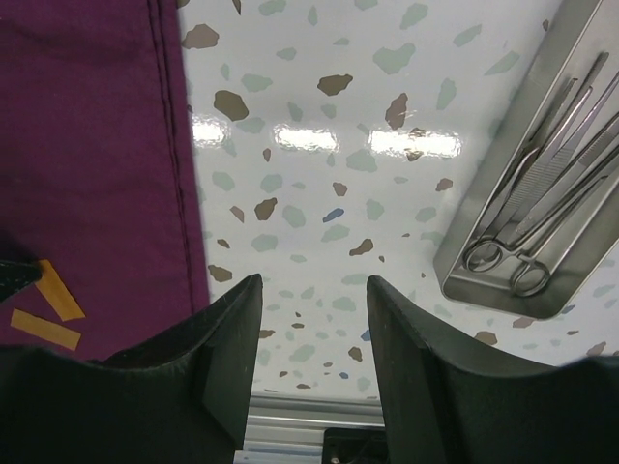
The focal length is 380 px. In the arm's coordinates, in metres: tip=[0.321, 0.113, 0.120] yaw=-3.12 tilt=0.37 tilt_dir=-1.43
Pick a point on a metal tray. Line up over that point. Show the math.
Metal tray: at (583, 28)
Spot straight below the gripper: (323, 182)
Gap right in the picture ≈ 0.116 m
Gap up in the picture ≈ 0.088 m
Picture right, in the arm's axes = (cos(yaw), sin(yaw)) = (cos(-3.12), sin(-3.12)) = (-1.000, -0.022)
Picture up, in the arm's axes = (-sin(yaw), cos(yaw)) = (0.022, -1.000)
Move = gap right × picture right + gap up × picture up = 0.116 × (-1.000, -0.022) + 0.088 × (0.022, -1.000) = (-0.114, -0.091) m
New position = tip + move = (0.321, 0.113) + (-0.114, -0.091) = (0.207, 0.022) m
Length of the move = √((-0.114)² + (-0.091)²) = 0.146 m
Lined up to begin with (within 0.02 m)? 0.146 ≥ 0.02, so no
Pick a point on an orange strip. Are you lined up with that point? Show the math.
Orange strip: at (40, 328)
Spot straight below the gripper: (323, 182)
Gap right in the picture ≈ -0.248 m
Gap up in the picture ≈ -0.140 m
Picture right, in the arm's axes = (cos(yaw), sin(yaw)) = (cos(-3.12), sin(-3.12)) = (-1.000, -0.022)
Picture up, in the arm's axes = (-sin(yaw), cos(yaw)) = (0.022, -1.000)
Move = gap right × picture right + gap up × picture up = -0.248 × (-1.000, -0.022) + (-0.140) × (0.022, -1.000) = (0.245, 0.145) m
New position = tip + move = (0.321, 0.113) + (0.245, 0.145) = (0.566, 0.258) m
Length of the move = √(0.245² + 0.145²) = 0.285 m
Lined up (within 0.02 m)? 0.285 ≥ 0.02, so no
